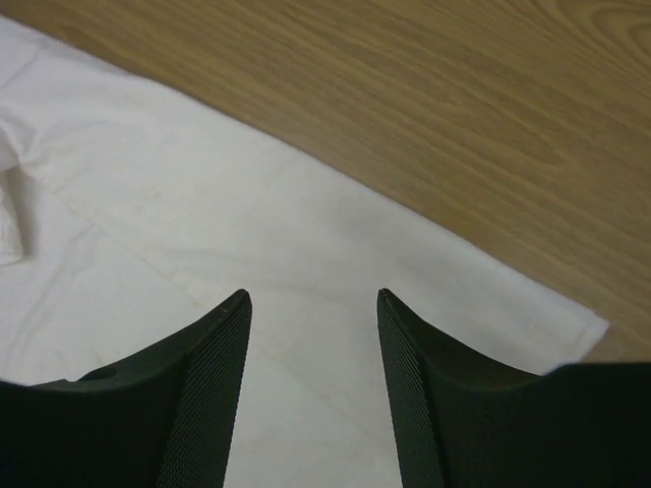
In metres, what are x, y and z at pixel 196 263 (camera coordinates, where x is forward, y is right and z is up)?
(0.277, -0.091, -0.012)

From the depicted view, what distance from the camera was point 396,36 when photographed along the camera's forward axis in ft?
0.801

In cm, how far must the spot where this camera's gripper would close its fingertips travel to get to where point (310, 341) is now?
10.8

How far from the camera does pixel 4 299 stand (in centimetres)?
33.4

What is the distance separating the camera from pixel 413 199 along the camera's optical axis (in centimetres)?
23.6

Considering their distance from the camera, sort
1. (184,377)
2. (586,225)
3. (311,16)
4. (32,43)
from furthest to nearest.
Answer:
(32,43) > (311,16) > (586,225) > (184,377)

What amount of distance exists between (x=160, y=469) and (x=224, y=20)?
0.295m

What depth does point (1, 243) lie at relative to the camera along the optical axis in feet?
1.113

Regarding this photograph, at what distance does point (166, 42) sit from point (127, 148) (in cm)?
8.5

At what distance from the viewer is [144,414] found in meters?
0.064

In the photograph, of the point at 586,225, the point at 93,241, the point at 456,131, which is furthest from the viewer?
the point at 93,241

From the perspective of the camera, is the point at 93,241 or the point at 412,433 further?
the point at 93,241

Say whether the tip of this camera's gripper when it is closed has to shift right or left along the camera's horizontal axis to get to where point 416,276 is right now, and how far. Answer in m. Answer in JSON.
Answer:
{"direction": "right", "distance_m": 0.057}

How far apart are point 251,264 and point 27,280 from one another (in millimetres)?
209

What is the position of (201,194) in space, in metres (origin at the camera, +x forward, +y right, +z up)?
(0.278, -0.088, 0.036)

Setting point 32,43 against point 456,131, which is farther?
point 32,43

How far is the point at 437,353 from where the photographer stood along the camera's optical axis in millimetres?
87

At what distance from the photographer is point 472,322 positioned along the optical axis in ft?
0.727

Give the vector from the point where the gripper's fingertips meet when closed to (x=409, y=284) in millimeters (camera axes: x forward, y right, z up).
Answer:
(84, 53, -3)

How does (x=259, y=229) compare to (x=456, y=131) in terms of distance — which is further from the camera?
(x=259, y=229)

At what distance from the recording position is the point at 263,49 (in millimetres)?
271

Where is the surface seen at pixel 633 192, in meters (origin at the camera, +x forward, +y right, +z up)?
(0.202, 0.156, 0.027)

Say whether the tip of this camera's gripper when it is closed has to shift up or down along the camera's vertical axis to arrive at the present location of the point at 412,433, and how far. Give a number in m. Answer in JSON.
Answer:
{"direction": "down", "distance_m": 0.022}

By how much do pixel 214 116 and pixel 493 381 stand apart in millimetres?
263

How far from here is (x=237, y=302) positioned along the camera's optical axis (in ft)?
0.430

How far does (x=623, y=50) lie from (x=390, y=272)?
6.69 inches
